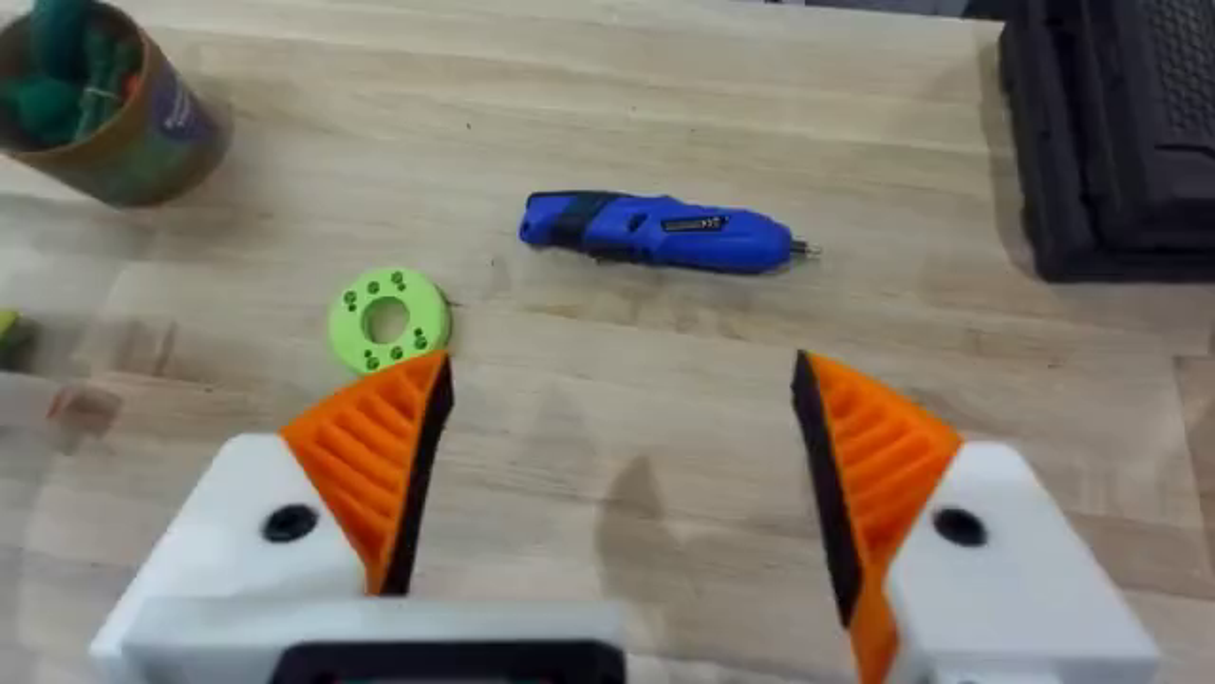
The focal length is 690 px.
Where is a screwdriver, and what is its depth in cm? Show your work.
Location: (654, 232)
Opposite edges: (523, 215), (807, 247)
Size in pixels = √((807 − 523)² + (247 − 215)²) = 286 px
Real size ≈ 22.2 cm
Depth = focal length × real size ÷ size in pixels = 690 × 22.2 ÷ 286 = 53.6 cm
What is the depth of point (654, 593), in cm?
48.1
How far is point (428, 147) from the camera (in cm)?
58.9
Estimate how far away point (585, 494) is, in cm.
50.2
